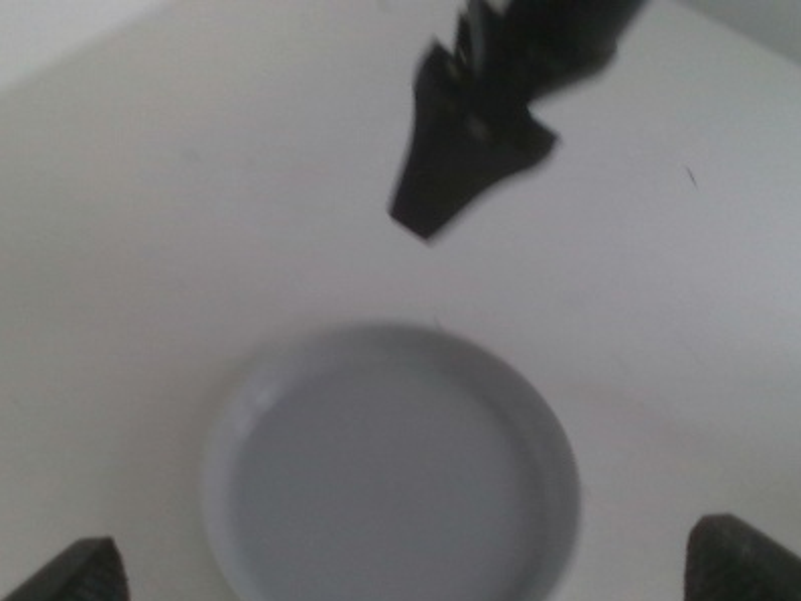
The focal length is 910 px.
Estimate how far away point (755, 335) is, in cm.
55.6
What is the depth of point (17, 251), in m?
0.590
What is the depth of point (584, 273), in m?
0.581
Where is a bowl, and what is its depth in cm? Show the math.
Position in the image: (406, 545)
Opposite edges: (204, 498), (578, 498)
Size in the image = 578 - 204 = 374 px
Physical size ≈ 18.6 cm
Depth = focal length * physical size / size in the image = 910 * 18.6 / 374 = 45.3 cm
